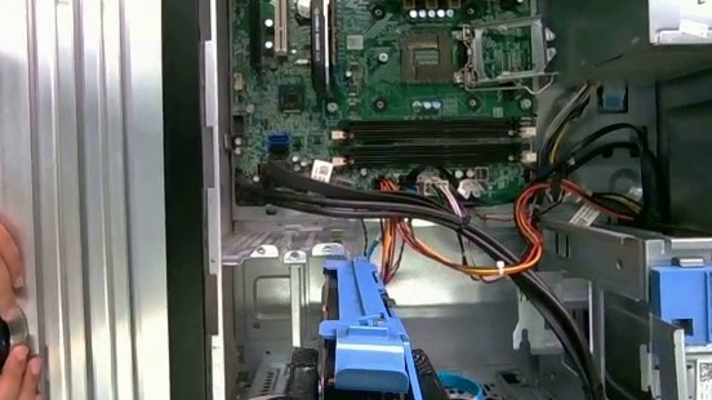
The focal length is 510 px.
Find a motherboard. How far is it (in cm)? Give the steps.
Pixel: (390, 47)
Endpoints: (233, 23), (544, 56)
Span in the image = √((544 − 233)² + (56 − 23)²) = 313 px
Physical span ≈ 24.6 cm
Distance = focal length × physical span ÷ span in the image = 510 × 24.6 ÷ 313 = 40.1 cm
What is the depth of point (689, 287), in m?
0.258
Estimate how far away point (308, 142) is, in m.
0.411
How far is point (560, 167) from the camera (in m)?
0.405
